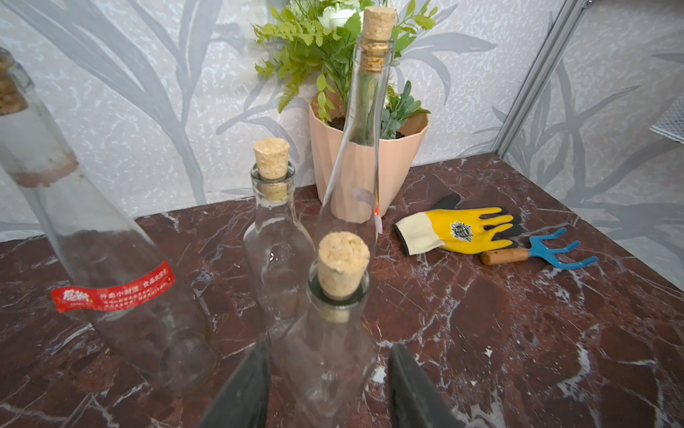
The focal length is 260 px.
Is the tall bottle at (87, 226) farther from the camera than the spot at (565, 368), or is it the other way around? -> The spot at (565, 368)
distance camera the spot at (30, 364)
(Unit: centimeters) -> About 29.7 cm
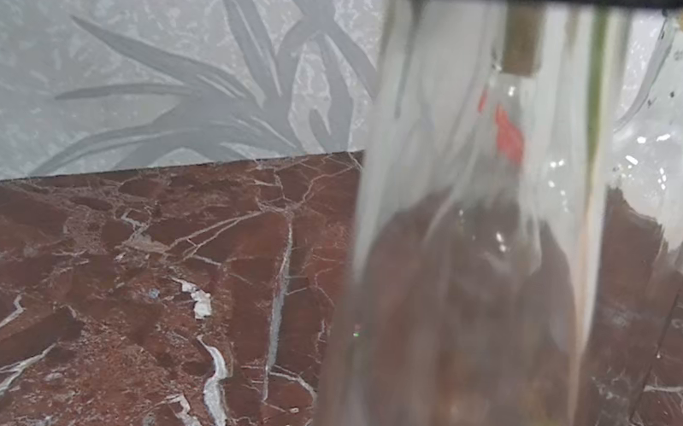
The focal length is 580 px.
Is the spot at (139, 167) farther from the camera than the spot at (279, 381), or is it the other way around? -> The spot at (139, 167)
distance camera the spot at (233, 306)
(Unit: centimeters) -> About 46.4 cm
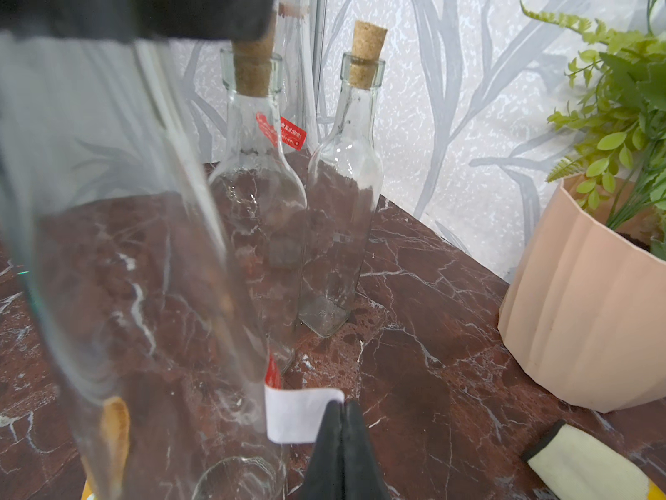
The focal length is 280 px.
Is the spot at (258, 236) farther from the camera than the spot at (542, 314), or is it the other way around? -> The spot at (542, 314)
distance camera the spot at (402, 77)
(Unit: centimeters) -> About 53.4 cm
